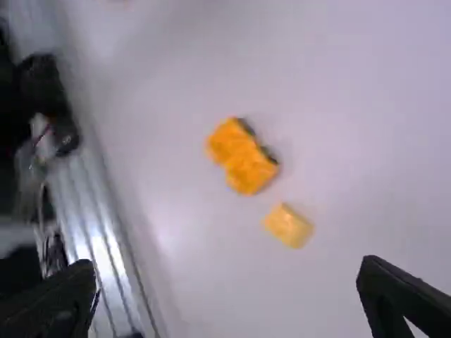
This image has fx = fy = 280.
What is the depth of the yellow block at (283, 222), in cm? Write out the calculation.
Real span: about 5.3 cm
Edges: (270, 212), (307, 241)
Apparent span = sqrt((307 - 270)^2 + (241 - 212)^2) = 47 px
Depth = focal length * real span / apparent span = 280 * 5.3 / 47 = 31.6 cm
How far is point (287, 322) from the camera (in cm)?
32.5
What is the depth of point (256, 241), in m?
0.35
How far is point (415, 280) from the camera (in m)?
0.07
